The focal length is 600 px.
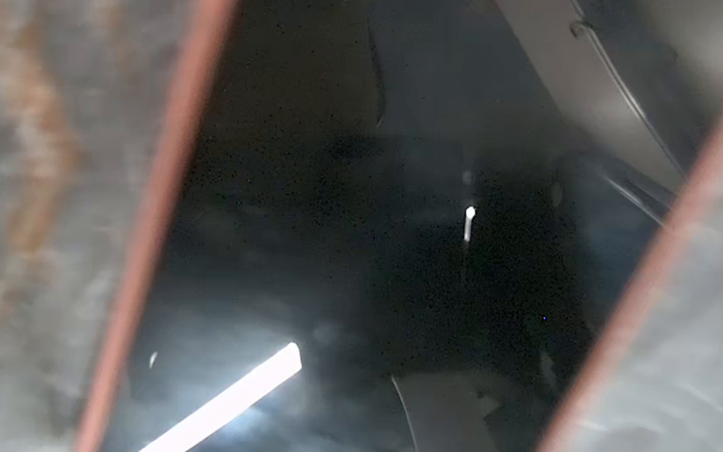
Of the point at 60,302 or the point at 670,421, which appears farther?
the point at 670,421

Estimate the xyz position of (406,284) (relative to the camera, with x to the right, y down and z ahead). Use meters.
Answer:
(0.007, 0.009, 0.102)

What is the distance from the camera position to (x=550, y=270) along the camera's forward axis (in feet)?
0.343

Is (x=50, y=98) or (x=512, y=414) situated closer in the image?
(x=50, y=98)

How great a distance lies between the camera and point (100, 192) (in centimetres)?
9.3

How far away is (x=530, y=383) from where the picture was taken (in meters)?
0.113

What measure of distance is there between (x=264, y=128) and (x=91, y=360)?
49 millimetres

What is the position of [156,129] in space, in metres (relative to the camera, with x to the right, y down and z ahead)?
(-0.032, -0.014, 0.090)

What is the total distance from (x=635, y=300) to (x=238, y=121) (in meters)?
0.076

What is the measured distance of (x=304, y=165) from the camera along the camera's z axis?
9.2 centimetres

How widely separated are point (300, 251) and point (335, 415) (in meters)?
0.032

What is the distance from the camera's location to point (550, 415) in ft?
0.382

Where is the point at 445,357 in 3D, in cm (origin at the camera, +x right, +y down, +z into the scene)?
(1.5, 2.1, 10.8)

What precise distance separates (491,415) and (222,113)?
7.0 cm

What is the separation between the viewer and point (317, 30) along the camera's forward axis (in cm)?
8.5

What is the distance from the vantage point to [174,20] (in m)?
0.084

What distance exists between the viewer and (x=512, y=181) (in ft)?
0.318

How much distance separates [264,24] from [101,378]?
6.2 cm

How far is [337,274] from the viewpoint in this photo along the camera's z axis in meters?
0.100

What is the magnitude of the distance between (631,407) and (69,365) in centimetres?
10.4
